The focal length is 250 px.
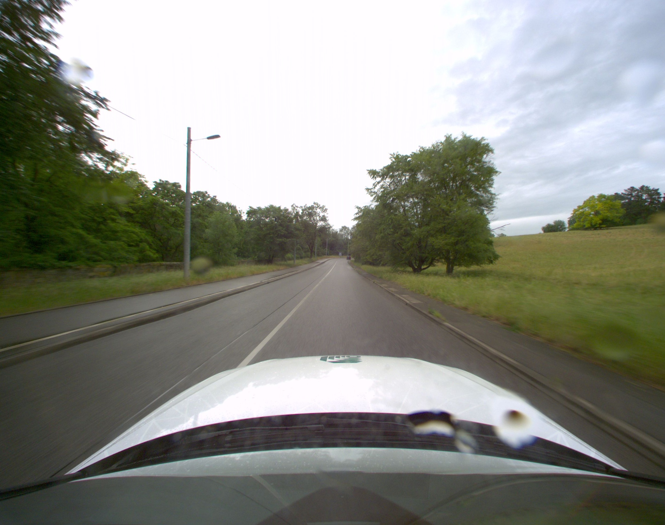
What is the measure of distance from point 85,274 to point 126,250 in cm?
366

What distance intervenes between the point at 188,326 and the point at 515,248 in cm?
7657

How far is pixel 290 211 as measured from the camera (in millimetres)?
44023

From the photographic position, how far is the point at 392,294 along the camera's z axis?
11.6 m

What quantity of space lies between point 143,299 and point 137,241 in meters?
10.9

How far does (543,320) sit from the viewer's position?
4.84m

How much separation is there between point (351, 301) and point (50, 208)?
18.0 meters

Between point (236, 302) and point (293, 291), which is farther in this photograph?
point (293, 291)

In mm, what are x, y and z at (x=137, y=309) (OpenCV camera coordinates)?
(-5994, 1438, 7480)

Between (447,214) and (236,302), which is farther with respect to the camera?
(447,214)

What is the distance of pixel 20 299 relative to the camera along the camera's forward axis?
7454 millimetres

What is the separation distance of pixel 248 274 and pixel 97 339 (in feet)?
55.9

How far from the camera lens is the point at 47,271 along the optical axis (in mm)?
11148

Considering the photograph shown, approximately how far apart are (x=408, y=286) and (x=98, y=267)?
665 inches

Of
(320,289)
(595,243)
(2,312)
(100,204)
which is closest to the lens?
(2,312)

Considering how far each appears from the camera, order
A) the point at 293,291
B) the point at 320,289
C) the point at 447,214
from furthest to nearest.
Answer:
the point at 447,214 > the point at 320,289 > the point at 293,291

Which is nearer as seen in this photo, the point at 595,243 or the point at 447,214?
the point at 447,214

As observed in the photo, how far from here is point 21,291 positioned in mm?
8484

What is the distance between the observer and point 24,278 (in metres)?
10.4

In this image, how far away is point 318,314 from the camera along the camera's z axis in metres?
7.33

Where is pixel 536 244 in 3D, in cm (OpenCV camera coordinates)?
(5305, -426, 6620)

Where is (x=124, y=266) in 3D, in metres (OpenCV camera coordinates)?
(-12.94, 0.34, 15.13)

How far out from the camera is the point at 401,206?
2288 centimetres
